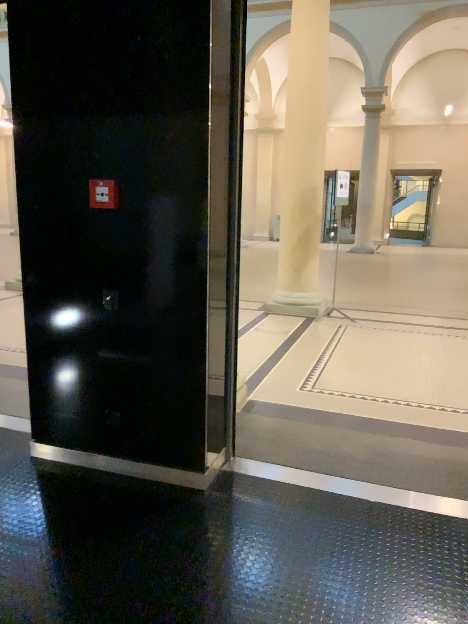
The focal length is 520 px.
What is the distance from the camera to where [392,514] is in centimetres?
245

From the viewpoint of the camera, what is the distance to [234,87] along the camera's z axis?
250cm

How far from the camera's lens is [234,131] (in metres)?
2.59

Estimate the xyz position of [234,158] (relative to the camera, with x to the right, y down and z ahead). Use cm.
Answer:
(0, -74, 261)

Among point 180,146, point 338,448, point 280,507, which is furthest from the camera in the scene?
point 338,448

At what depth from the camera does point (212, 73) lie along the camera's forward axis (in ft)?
7.38

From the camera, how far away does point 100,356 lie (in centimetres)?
269

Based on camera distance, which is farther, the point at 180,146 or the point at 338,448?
the point at 338,448

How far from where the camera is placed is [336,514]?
8.03 feet

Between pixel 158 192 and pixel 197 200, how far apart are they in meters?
0.20

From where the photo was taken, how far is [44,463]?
282 cm

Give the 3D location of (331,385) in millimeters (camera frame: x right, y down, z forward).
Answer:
(784, 637, 4145)

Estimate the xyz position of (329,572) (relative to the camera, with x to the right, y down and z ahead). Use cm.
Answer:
(39, 107, 209)

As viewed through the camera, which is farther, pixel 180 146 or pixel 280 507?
pixel 280 507

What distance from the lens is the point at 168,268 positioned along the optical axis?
2498mm

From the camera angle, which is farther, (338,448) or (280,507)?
(338,448)

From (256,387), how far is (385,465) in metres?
1.36

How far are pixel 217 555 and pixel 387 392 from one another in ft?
7.35

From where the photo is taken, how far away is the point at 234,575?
2.07 metres

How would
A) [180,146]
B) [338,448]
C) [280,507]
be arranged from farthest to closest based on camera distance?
[338,448] > [280,507] > [180,146]

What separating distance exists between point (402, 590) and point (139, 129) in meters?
2.23

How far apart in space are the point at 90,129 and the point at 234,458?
1894 mm

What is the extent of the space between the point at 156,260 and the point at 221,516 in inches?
49.0
